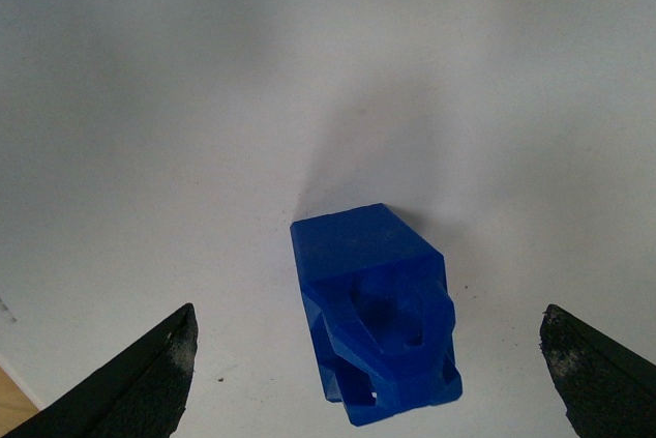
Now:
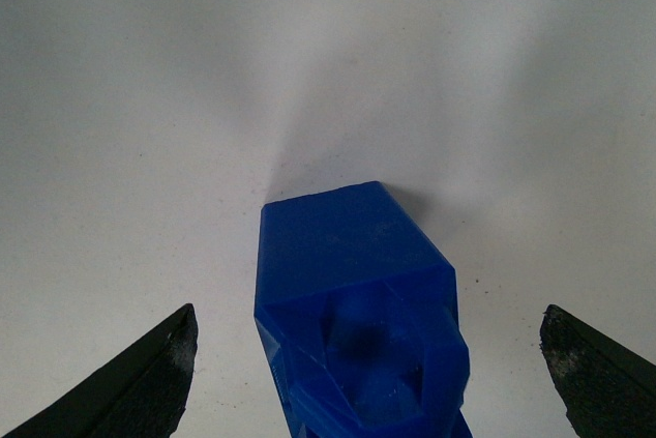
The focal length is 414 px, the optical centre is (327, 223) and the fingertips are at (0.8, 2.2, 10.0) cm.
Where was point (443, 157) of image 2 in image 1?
[435, 184]
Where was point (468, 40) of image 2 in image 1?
[452, 94]
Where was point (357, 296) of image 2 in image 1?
[374, 276]
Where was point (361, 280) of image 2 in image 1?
[377, 264]
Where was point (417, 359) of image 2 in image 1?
[418, 318]
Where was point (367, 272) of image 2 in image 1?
[381, 260]
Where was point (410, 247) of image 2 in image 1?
[411, 243]
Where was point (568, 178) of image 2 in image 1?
[536, 200]
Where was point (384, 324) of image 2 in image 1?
[393, 297]
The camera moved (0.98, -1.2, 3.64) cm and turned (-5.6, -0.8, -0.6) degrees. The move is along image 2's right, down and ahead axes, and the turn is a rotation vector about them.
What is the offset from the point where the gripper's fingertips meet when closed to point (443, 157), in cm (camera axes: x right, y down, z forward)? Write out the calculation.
In image 1: (435, 184)
Lens distortion: small
Corrected for the turn = (435, 184) rotated by (5.6, 0.8, 0.6) degrees = (443, 144)
Disparity in y = 144 − 157 = -13 px
Pixels from centre = 144 − 223 = -79 px
Depth = (focal length × move down − pixels from centre × move ahead) / disparity = (414 × (-1.2) − (-79) × 3.64) / (-13) = (-496.8 − (-287.56)) / (-13) = -209.24 / (-13) = 16.1 cm
Right of the camera = (x − centre x) × depth / focal length = (443 − 327) × 16.1 / 414 = 4.5 cm
Down from the camera = (y − centre y) × depth / focal length = (157 − 223) × 16.1 / 414 = -2.6 cm
From the fingertips = (right, down, depth) − fingertips = (4.5, -2.6, 16.1) − (0.8, 2.2, 10.0) = (3.7, -4.8, 6.1) cm
Between the fingers? no
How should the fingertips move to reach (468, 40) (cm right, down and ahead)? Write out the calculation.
In image 1: (452, 94)
Lens distortion: small
Corrected for the turn = (452, 94) rotated by (5.6, 0.8, 0.6) degrees = (465, 49)
Disparity in y = 49 − 40 = 9 px, too small to triangulate
Estimated depth ≈ 14.4 cm
Right of the camera = (x − centre x) × depth / focal length = (468 − 327) × 14.4 / 414 = 4.9 cm
Down from the camera = (y − centre y) × depth / focal length = (40 − 223) × 14.4 / 414 = -6.4 cm
From the fingertips = (right, down, depth) − fingertips = (4.9, -6.4, 14.4) − (0.8, 2.2, 10.0) = (4.1, -8.6, 4.4) cm
Between the fingers? no
